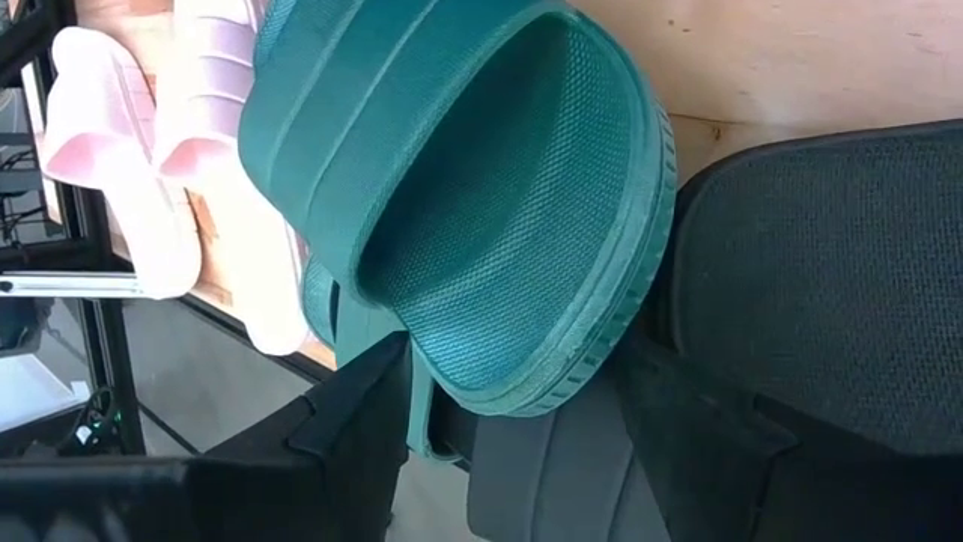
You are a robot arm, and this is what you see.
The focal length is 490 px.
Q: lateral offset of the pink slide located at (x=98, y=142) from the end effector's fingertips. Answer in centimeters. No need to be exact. 31 cm left
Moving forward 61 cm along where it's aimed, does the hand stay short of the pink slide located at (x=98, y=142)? no
